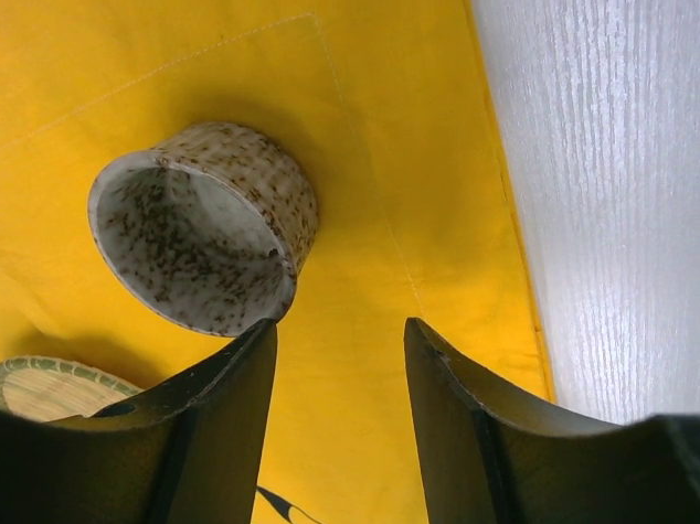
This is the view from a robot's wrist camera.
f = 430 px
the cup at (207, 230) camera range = 7 in
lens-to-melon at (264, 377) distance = not in the image
